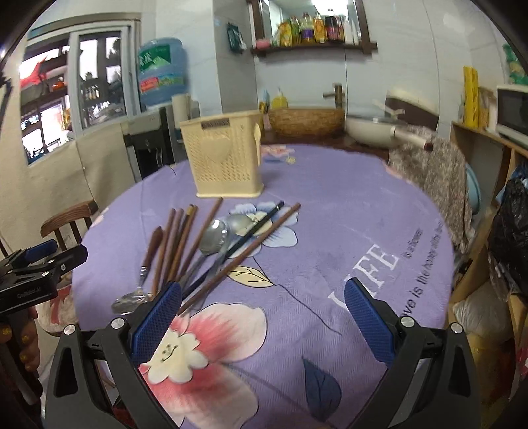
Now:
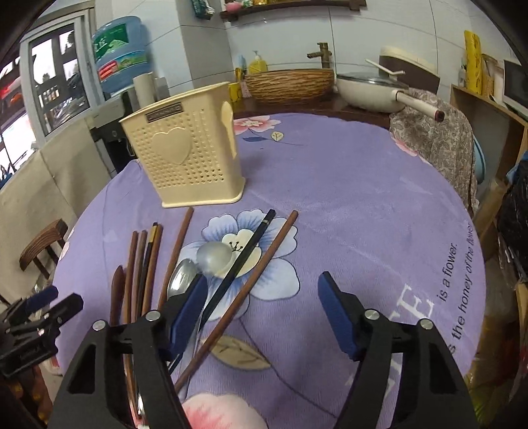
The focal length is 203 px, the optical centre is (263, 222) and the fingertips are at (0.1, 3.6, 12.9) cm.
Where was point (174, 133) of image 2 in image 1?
[220, 140]
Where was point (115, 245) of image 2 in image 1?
[153, 218]
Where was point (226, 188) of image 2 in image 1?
[250, 186]
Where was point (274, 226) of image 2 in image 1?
[282, 210]
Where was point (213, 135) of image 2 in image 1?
[247, 146]
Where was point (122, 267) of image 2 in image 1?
[161, 228]
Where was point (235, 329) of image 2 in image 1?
[249, 262]
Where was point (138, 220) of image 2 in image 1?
[175, 203]
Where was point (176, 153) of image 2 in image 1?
[218, 156]
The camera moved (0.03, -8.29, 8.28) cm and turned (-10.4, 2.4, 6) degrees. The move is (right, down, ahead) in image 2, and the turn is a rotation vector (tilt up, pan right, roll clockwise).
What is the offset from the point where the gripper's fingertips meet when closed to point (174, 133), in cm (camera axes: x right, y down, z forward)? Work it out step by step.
Same point in image 1: (220, 140)
Lens distortion: too large to triangulate
Depth by eye: about 20.4 cm
Right of the camera: about -10.4 cm
Down from the camera: about -10.4 cm
Offset = (right, down, depth) - fingertips = (-10.4, -10.4, 20.4) - (0.1, 3.6, 12.9) = (-10.5, -14.0, 7.5) cm
Between the fingers? no
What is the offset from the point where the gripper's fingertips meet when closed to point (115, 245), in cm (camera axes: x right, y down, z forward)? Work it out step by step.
Same point in image 1: (153, 218)
Lens distortion: too large to triangulate
Depth by eye: about 24.8 cm
Right of the camera: about -22.6 cm
Down from the camera: about 3.4 cm
Offset = (right, down, depth) - fingertips = (-22.6, 3.4, 24.8) - (0.1, 3.6, 12.9) = (-22.7, -0.2, 11.9) cm
Between the fingers? no
